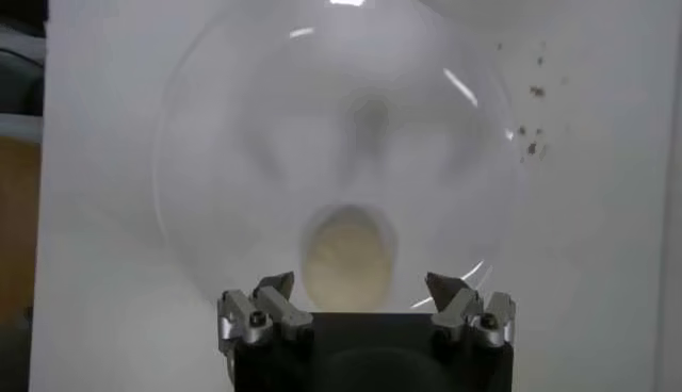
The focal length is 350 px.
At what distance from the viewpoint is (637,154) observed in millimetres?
349

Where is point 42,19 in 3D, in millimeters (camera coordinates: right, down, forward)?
(-606, -355, 694)

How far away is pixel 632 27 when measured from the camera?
0.343m

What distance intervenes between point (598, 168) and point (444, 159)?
0.161 m

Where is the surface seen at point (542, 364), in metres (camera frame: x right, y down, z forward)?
(0.200, 0.168, 0.348)

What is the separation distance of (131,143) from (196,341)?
184 millimetres

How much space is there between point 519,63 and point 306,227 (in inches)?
10.11

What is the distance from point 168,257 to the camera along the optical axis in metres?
0.305

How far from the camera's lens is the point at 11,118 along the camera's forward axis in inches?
29.74

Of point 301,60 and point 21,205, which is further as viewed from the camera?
point 21,205

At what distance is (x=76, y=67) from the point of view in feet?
0.967

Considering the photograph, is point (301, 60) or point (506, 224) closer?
point (301, 60)

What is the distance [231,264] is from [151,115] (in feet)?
0.485

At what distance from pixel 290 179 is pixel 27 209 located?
964 mm

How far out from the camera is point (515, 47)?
332 millimetres

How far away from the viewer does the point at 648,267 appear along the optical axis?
355 millimetres

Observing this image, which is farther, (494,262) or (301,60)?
(494,262)

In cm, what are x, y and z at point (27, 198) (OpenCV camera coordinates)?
(-81.9, 0.3, 89.2)

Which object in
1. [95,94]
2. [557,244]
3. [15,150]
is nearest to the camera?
[95,94]

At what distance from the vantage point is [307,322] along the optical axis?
148 mm

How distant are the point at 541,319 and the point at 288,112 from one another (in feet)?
1.042

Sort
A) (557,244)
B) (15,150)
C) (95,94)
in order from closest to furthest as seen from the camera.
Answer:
(95,94)
(557,244)
(15,150)

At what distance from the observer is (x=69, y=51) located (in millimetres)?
294
